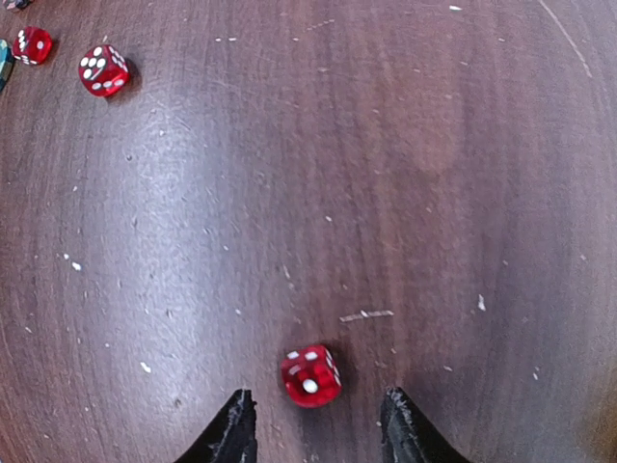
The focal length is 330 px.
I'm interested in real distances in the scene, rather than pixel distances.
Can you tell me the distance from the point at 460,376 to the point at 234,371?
0.086 m

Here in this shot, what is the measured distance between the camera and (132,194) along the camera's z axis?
4.35 inches

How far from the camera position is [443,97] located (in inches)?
4.29

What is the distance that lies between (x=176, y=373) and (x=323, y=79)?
0.403 feet

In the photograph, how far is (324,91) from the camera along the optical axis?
0.360 feet

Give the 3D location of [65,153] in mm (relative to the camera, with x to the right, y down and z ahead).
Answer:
(-108, -33, 111)

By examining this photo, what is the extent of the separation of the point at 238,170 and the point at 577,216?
140 millimetres

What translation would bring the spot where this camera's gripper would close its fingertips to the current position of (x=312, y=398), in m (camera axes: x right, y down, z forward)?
(-0.002, 0.002, 0.007)

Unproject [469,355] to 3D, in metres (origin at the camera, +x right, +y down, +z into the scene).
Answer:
(0.060, 0.048, 0.109)

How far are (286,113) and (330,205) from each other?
0.036m

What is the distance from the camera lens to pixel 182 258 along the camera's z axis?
11.0 cm

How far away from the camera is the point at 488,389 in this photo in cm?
10.9

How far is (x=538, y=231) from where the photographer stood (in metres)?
0.109

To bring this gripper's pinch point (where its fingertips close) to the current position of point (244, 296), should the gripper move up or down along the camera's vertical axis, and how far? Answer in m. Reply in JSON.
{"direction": "up", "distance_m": 0.031}

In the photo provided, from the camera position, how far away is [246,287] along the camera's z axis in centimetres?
11.0

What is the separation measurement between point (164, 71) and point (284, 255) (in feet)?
0.284

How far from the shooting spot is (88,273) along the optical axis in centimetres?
11.1

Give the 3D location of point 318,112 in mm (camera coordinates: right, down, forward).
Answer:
(2, -41, 110)

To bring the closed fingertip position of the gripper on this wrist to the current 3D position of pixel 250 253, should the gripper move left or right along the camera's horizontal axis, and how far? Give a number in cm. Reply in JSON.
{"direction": "left", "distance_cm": 2.3}

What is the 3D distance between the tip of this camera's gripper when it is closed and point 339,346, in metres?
0.023

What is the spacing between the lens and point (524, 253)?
109mm

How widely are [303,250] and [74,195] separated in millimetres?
98
